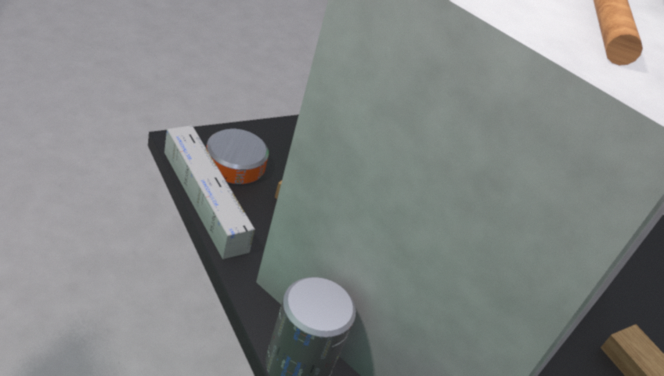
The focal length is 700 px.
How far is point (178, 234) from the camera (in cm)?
184.9
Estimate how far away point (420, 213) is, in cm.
62.8
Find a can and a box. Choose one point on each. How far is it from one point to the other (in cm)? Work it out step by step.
Can: at (238, 155), depth ≈ 95.3 cm
Box: at (209, 192), depth ≈ 87.5 cm
Gap across the image ≈ 5.6 cm
Depth gap = 95.3 − 87.5 = 7.8 cm
Total distance = √(gap across the image² + depth gap²) = √(5.6² + 7.8²) = 9.6 cm
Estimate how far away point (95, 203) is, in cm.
186.1
